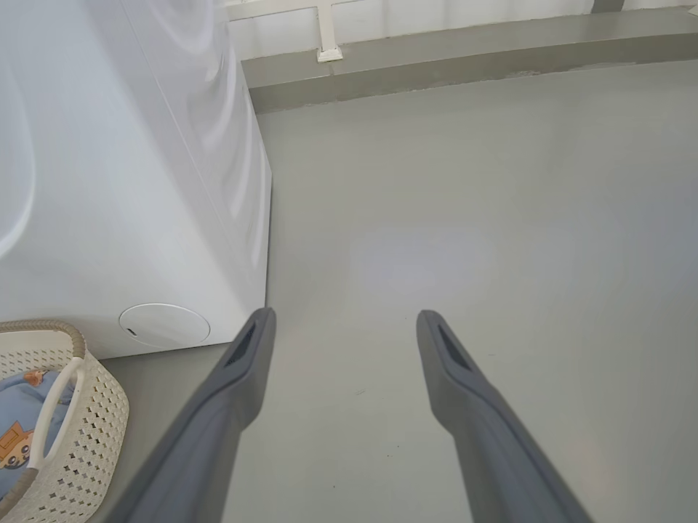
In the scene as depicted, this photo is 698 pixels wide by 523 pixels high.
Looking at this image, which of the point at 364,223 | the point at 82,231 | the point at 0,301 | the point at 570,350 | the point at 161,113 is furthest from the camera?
the point at 364,223

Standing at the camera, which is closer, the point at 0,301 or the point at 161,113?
the point at 161,113

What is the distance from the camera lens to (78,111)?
0.758 feet

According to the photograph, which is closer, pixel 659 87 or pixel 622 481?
pixel 622 481

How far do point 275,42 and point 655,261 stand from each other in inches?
39.71

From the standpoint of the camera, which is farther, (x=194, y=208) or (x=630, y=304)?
(x=630, y=304)

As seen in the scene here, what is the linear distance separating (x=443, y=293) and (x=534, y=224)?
0.211 m

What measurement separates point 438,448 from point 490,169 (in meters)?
0.528

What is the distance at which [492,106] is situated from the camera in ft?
2.905

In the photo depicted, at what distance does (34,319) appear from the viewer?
0.395m

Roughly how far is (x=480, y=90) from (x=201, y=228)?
893mm

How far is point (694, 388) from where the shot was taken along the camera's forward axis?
39.7 cm

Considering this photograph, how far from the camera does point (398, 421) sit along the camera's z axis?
0.406 meters

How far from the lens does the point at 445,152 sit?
767 mm

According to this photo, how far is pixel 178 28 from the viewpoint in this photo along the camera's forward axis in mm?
320

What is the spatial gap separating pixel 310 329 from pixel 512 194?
432mm

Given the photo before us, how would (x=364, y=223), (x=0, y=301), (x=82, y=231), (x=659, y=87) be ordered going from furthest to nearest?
(x=659, y=87) > (x=364, y=223) > (x=0, y=301) > (x=82, y=231)

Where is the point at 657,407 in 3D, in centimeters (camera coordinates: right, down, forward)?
(33.2, 15.8, 38.9)

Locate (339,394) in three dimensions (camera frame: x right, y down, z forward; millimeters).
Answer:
(-11, 161, 434)

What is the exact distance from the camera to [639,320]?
1.509 feet

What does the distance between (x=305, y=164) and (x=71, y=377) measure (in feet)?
1.944

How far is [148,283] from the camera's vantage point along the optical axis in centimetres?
36.9

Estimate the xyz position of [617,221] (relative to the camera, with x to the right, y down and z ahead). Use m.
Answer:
(0.424, -0.064, 0.578)
